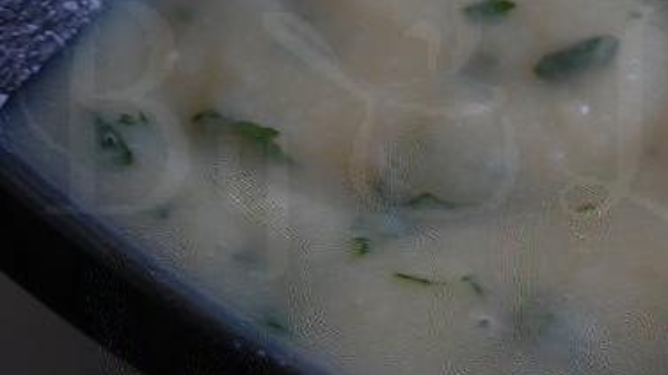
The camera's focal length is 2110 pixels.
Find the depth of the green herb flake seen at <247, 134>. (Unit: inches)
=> 12.2 in.
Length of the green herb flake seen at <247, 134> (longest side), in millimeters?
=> 15 mm.
